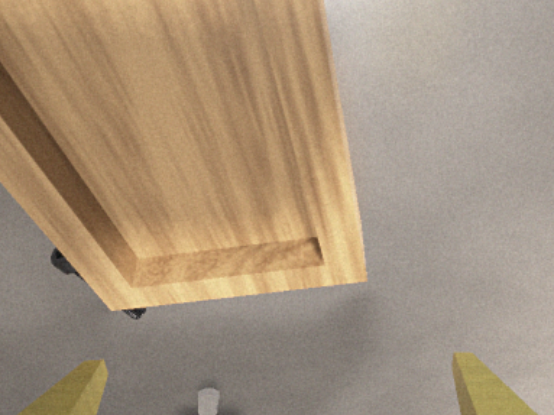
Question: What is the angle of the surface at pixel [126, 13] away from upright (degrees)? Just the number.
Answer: 90

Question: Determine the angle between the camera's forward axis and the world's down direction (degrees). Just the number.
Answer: 51

